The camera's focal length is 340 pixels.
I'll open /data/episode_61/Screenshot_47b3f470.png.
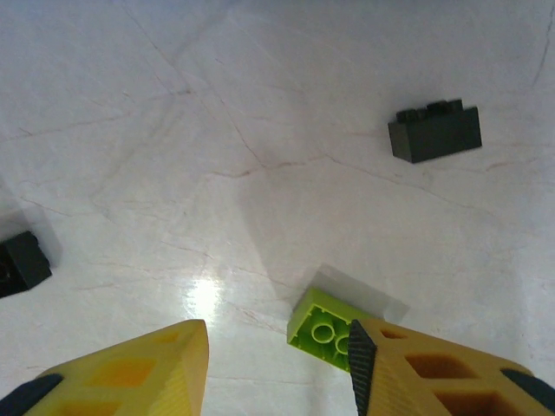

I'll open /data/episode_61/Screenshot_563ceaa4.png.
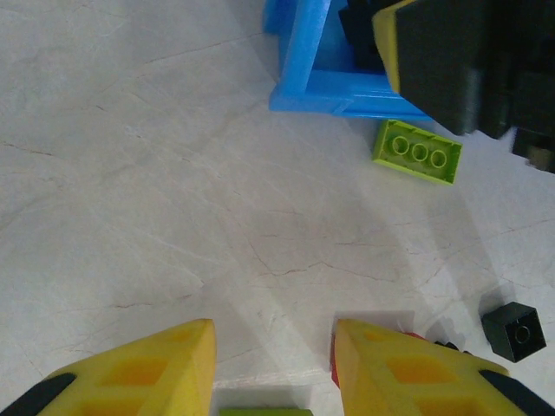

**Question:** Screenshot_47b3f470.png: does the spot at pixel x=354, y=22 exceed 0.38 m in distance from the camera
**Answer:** No.

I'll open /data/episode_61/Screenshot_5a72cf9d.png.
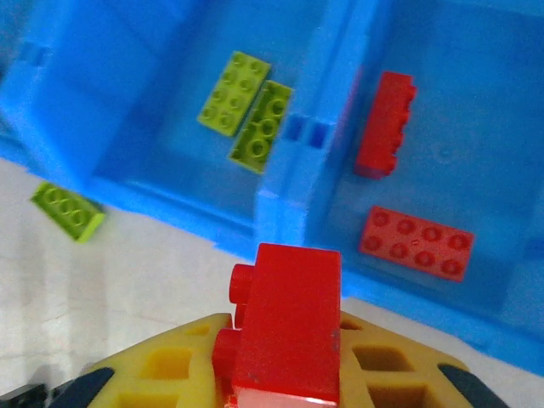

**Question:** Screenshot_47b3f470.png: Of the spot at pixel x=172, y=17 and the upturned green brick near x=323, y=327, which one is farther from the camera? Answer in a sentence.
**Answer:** For the upturned green brick near x=323, y=327 versus the spot at pixel x=172, y=17, the deeper object is the upturned green brick near x=323, y=327.

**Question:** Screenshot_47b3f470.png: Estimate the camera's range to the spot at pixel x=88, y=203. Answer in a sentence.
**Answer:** The spot at pixel x=88, y=203 is at a depth of 0.204 m.

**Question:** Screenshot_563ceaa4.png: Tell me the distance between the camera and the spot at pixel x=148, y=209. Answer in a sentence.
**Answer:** The spot at pixel x=148, y=209 has a depth from the camera of 0.214 m.

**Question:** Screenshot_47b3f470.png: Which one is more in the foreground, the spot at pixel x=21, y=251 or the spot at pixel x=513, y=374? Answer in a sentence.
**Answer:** Between the spot at pixel x=21, y=251 and the spot at pixel x=513, y=374, the one more in the foreground is the spot at pixel x=513, y=374.

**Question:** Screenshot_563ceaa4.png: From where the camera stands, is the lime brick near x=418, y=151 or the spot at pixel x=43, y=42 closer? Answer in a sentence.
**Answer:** The nearer to the camera, of the lime brick near x=418, y=151 and the spot at pixel x=43, y=42, is the spot at pixel x=43, y=42.

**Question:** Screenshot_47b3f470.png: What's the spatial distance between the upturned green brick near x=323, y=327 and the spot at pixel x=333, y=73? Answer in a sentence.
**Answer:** The segment joining the upturned green brick near x=323, y=327 and the spot at pixel x=333, y=73 has a length of 0.145 m.

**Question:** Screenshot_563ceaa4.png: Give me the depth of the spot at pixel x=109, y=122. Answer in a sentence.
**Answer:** Looking through the camera, the spot at pixel x=109, y=122 is about 0.209 m away.

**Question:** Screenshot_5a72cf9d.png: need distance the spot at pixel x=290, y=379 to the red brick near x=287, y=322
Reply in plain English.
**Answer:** Straight-line distance, the spot at pixel x=290, y=379 to the red brick near x=287, y=322: 0.010 m.

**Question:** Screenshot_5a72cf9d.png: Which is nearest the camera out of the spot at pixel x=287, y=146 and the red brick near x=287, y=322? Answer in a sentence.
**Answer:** In the depth comparison of the spot at pixel x=287, y=146 and the red brick near x=287, y=322, the closer one is the red brick near x=287, y=322.

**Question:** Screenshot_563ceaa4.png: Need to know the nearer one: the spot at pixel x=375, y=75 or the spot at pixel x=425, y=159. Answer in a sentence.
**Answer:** Comparing how far the spot at pixel x=375, y=75 and the spot at pixel x=425, y=159 are from the camera, the nearer is the spot at pixel x=375, y=75.

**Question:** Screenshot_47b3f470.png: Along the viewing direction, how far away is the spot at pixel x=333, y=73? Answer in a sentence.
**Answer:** The distance between the lens and the spot at pixel x=333, y=73 is 0.179 m.

